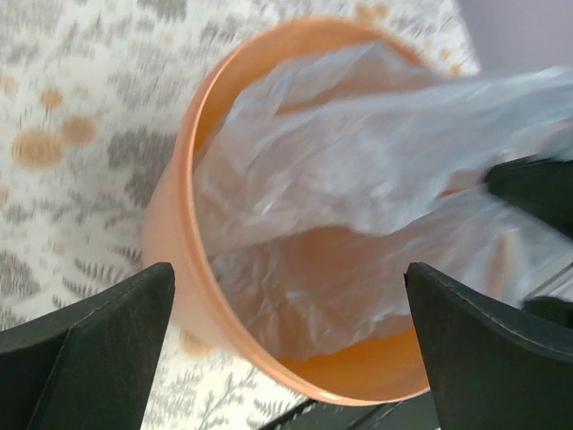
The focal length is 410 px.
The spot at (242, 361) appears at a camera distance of 0.433 m.
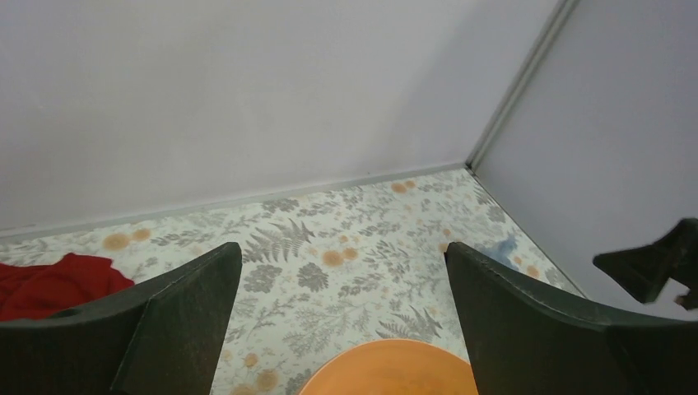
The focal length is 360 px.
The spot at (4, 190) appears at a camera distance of 0.528 m.
